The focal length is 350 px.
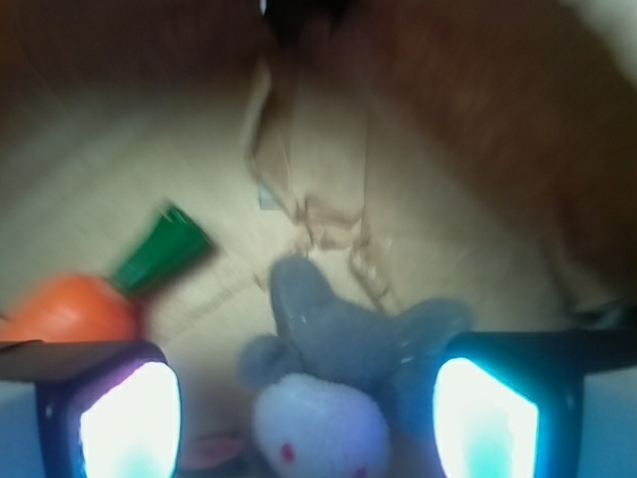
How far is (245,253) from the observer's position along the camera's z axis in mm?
119

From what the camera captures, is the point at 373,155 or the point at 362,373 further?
the point at 373,155

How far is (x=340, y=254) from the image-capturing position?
0.120m

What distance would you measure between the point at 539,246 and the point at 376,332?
0.228ft

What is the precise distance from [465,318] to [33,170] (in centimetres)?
15.3

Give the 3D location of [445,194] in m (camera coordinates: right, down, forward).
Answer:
(0.046, -0.016, 0.128)

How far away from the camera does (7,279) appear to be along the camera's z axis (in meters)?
0.109

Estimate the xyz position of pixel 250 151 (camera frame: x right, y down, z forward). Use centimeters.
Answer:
(-2.5, -3.3, 12.8)

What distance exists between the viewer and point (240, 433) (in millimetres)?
102

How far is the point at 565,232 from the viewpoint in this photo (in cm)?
11.3

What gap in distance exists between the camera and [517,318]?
11.7cm

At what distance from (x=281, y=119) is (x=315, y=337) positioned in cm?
8.3

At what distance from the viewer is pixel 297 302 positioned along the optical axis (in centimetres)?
9.7

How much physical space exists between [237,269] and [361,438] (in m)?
0.067

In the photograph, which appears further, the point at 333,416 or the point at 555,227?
the point at 555,227

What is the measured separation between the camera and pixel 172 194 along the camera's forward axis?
4.81 inches

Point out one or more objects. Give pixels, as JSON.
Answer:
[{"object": "gray animal", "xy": [331, 376]}]
